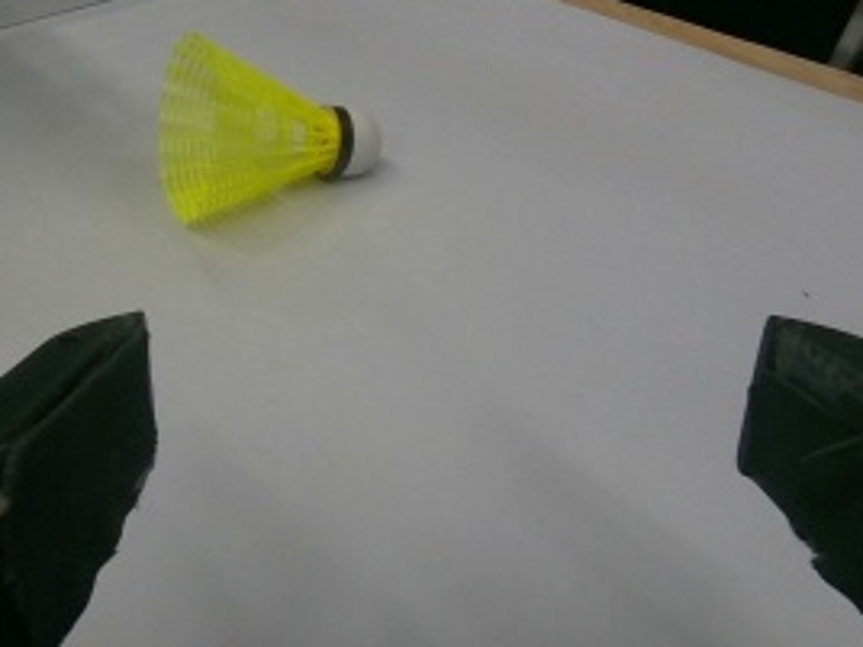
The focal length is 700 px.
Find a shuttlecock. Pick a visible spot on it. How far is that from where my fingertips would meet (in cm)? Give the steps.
Where the fingertips would meet: at (431, 352), depth ≈ 11.2 cm
Shuttlecock: at (249, 130), depth ≈ 24.6 cm
Forward = object depth - fingertip depth = 24.6 - 11.2 = 13.4 cm
Right of the fingertips ≈ -5.3 cm
Down from the fingertips ≈ -7.0 cm
Total distance = √(forward² + right² + down²) = √(13.4² + (-5.3)² + (-7.0)²) = 16.0 cm
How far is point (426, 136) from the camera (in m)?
0.310
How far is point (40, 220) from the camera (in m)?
0.252
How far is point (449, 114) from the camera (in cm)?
32.6
